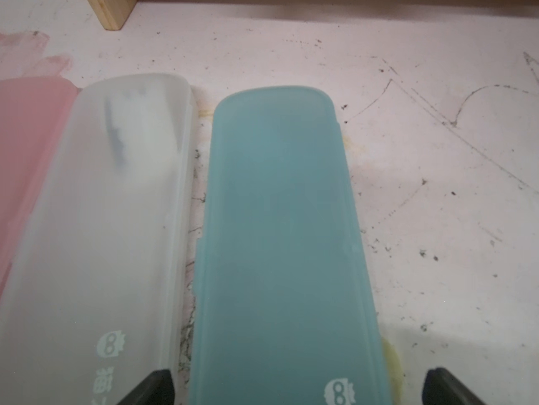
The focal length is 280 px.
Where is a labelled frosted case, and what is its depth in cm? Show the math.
Pixel: (85, 324)
Endpoints: (13, 262), (178, 321)
Apparent size = sqrt((178 - 13)^2 + (321 - 262)^2) = 175 px
Physical size ≈ 8.1 cm
Distance from the camera = focal length * physical size / apparent size = 280 * 8.1 / 175 = 13.0 cm
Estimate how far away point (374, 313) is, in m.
0.12
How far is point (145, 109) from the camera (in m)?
0.17
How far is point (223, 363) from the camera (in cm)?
10.8
